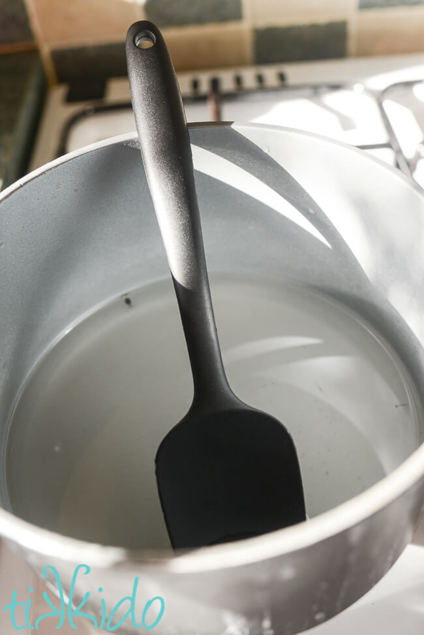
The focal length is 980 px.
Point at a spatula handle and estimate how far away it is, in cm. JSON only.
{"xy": [175, 201], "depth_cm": 43.8}
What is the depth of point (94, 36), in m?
0.611
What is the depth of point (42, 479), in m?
0.472
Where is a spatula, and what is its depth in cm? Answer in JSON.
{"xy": [216, 428], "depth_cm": 45.5}
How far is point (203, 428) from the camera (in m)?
0.456
